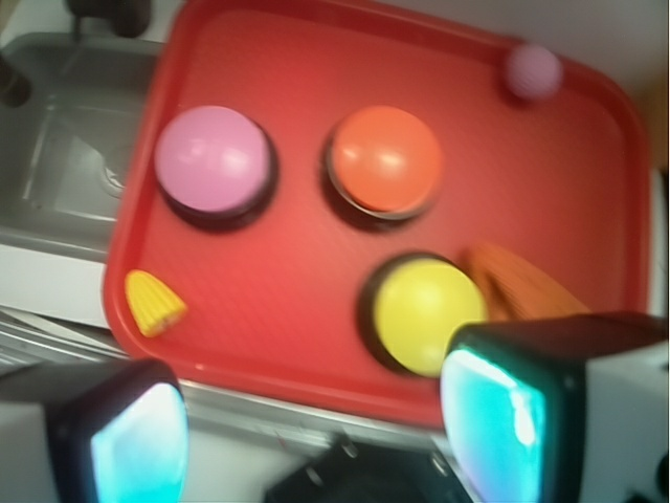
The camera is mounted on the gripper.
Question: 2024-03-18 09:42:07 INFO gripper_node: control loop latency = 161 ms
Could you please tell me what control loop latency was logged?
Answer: 161 ms

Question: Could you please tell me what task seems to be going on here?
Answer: A gripper is held over a tray of buttons and small toys, perhaps to press or pick up one of them.

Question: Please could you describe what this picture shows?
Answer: Seen from above, a red tray by a grey sink holds three domed buttons with pink, orange and yellow tops, a small pink ball, a small yellow item and a long orange object, with gripper fingers lit in blue-green at the bottom.

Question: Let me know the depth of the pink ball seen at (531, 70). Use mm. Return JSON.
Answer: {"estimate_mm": 259}

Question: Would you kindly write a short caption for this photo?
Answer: A gripper's view of colourful domed buttons and small toys on a tray beside a sink.

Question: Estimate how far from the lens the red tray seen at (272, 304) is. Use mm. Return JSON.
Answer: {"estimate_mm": 247}

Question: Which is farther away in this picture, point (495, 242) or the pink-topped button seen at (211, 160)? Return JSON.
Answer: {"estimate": "point (495, 242)"}

